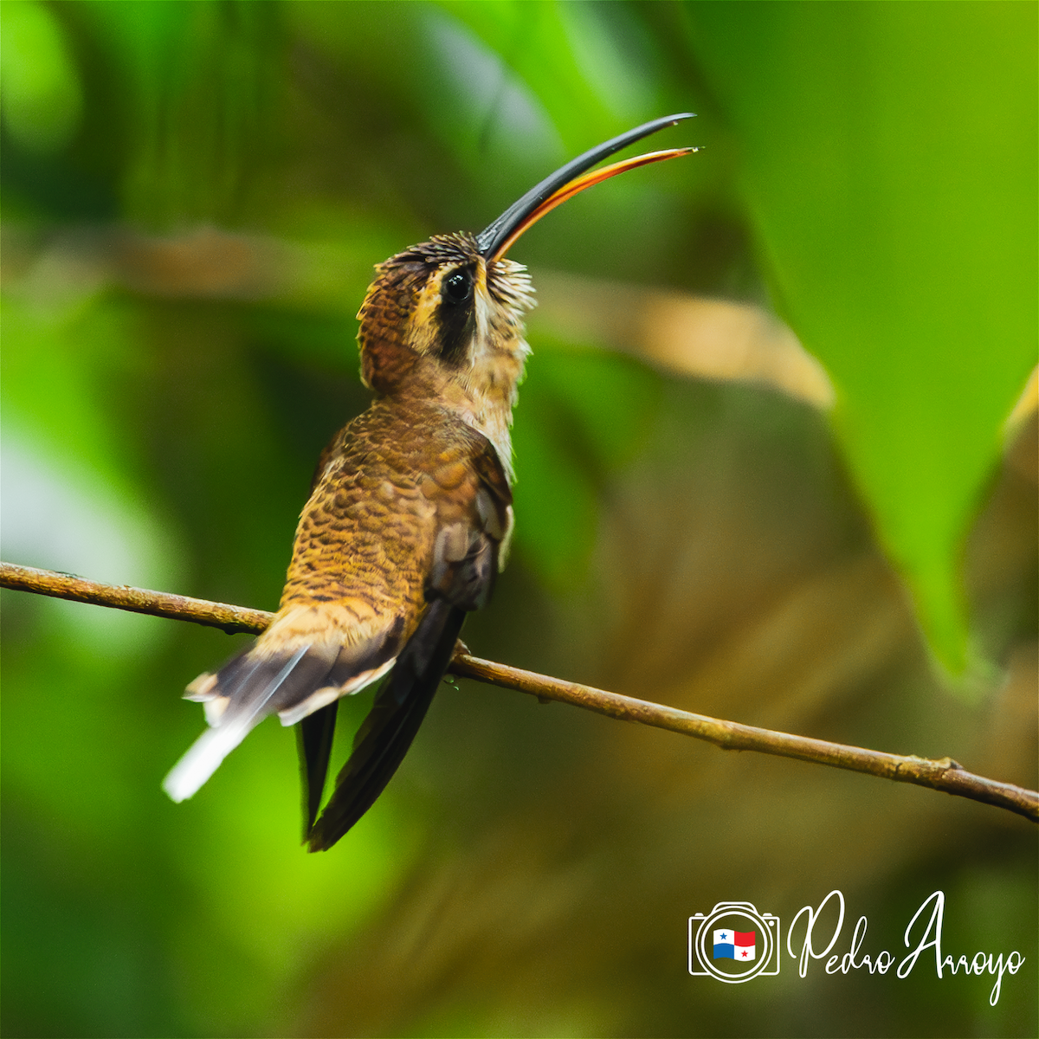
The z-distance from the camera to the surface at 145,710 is two hundred seventy-three millimetres.
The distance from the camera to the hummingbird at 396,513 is one hundred ninety-five millimetres.
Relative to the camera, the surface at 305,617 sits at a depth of one hundred eighty-two millimetres.
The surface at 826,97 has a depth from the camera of one hundred thirty-seven millimetres.
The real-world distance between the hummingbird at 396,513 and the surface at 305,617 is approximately twenty-three millimetres.
